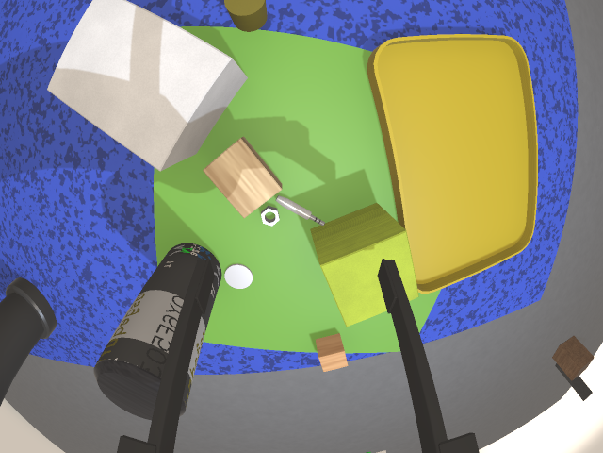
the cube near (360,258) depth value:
16.4 cm
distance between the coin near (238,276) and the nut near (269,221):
5.9 cm
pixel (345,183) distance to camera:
20.5 cm
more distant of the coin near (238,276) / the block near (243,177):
the coin
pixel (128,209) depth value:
19.9 cm
